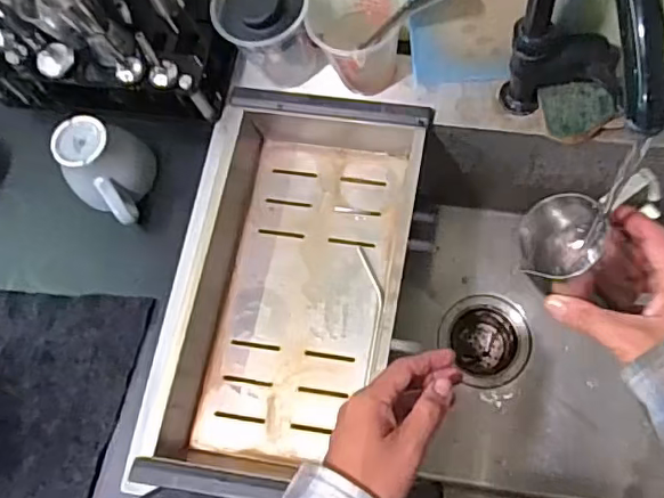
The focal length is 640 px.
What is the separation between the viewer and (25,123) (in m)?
0.716

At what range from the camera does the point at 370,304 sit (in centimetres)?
63.5

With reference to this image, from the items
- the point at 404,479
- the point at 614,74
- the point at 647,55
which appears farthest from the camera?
the point at 614,74

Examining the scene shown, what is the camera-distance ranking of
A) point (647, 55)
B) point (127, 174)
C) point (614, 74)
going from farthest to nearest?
point (127, 174) → point (614, 74) → point (647, 55)

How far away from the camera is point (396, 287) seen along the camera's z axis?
58.3 centimetres

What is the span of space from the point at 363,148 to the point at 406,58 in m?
0.107

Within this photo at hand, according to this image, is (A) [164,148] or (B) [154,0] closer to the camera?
(B) [154,0]

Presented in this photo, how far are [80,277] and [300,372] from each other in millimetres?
231

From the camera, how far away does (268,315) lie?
0.653m

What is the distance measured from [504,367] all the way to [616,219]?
0.354m

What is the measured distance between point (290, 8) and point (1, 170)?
346mm

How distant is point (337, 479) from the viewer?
424 mm

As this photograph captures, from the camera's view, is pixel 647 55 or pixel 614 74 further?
pixel 614 74

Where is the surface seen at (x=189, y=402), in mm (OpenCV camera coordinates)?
(-131, 146, 640)

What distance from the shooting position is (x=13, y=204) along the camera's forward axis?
0.693 m

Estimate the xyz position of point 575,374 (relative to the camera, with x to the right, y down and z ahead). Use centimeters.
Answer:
(28.8, 14.7, 72.9)

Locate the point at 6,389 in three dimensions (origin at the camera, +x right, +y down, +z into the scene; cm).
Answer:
(-28.9, 12.6, 62.8)

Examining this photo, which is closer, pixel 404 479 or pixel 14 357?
pixel 404 479

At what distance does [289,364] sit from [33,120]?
1.239 ft

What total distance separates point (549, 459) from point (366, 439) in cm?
38.0

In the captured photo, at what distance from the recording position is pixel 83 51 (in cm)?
64.7

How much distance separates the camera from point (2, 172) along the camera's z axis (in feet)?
2.304

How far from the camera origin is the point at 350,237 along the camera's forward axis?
0.661 metres
